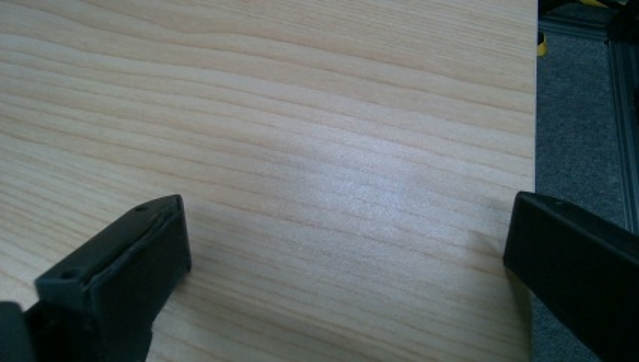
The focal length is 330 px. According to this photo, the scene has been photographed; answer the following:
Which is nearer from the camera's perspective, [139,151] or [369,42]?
[139,151]

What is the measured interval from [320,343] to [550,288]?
0.191 ft

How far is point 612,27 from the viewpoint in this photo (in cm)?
112.3

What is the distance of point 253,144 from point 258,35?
0.181 ft

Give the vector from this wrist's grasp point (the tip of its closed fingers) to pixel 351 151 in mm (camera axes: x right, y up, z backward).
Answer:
(3, 17, -4)

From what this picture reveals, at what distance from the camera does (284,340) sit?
0.091m

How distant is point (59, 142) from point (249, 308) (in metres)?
0.093

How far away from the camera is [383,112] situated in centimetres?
12.4

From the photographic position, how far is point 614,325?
0.198ft

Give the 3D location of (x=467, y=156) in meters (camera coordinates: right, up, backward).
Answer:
(0.053, 0.009, -0.116)

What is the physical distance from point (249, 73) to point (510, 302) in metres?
0.121

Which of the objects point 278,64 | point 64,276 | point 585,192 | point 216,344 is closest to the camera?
point 64,276

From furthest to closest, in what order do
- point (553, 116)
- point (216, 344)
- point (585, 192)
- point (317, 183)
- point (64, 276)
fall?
point (553, 116) > point (585, 192) > point (317, 183) > point (216, 344) > point (64, 276)

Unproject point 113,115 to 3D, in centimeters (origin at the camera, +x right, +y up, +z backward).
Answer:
(-7.8, 2.5, -12.4)

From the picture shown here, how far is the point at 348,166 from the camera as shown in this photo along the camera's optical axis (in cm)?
11.4

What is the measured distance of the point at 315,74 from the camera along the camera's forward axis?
132 millimetres

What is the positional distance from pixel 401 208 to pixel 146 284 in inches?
2.96

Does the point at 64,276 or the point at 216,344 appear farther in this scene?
the point at 216,344

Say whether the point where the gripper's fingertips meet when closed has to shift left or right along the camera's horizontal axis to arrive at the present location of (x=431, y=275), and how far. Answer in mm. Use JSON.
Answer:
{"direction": "right", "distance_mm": 25}

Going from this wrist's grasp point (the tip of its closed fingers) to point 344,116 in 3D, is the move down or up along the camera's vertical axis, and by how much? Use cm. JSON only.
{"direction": "up", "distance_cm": 3.0}

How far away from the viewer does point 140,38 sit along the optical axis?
0.141 metres

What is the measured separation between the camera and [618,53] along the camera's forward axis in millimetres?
1080

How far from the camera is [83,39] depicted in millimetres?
140

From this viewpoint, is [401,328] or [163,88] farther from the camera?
[163,88]

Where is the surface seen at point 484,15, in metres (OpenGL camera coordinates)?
(0.075, 0.074, -0.146)

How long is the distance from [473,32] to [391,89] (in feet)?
0.167

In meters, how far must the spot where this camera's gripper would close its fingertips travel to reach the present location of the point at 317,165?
0.015
